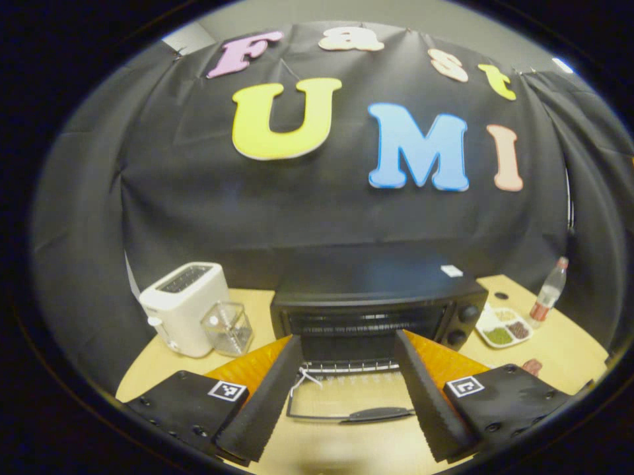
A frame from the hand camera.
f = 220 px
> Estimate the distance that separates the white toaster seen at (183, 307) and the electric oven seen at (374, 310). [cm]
Best guess: 33.3 centimeters.
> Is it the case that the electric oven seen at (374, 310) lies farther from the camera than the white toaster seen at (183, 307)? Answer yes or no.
No
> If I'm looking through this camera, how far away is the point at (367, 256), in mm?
Roughly 434 millimeters from the viewpoint.
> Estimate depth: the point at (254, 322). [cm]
I'd say 49.9 centimeters.
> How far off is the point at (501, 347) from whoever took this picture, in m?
0.259 meters or so.
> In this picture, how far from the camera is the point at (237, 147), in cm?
The camera is 51.9 centimeters from the point at (237, 147).
